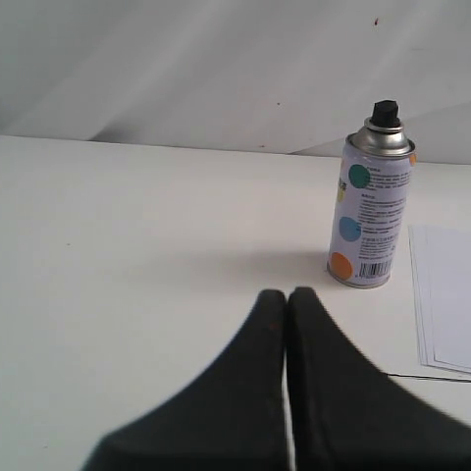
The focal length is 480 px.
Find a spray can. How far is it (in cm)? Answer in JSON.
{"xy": [371, 216], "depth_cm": 40.0}
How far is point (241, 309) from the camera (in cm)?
40.6
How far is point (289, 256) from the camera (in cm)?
47.5
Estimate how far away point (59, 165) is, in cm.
62.2
